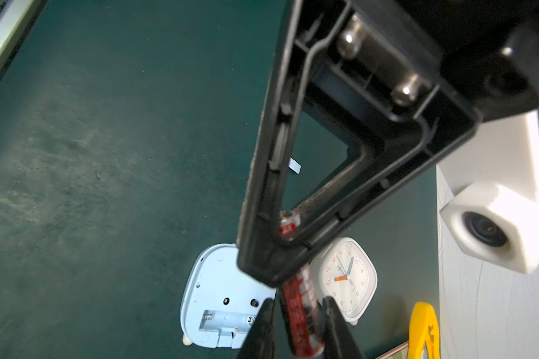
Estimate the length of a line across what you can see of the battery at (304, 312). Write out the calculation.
Real size: about 1.3 cm
Edge pixels: (283, 317), (318, 309)
Apparent size = sqrt((318 - 283)^2 + (317 - 309)^2) = 36 px
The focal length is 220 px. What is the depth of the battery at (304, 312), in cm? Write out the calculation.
Distance from the camera = focal length * real size / apparent size = 220 * 1.3 / 36 = 7.9 cm
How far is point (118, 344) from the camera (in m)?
0.213
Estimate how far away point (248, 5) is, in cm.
36.5
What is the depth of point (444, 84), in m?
0.069
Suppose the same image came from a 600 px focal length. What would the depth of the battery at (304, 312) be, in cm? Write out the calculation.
Distance from the camera = focal length * real size / apparent size = 600 * 1.3 / 36 = 21.7 cm
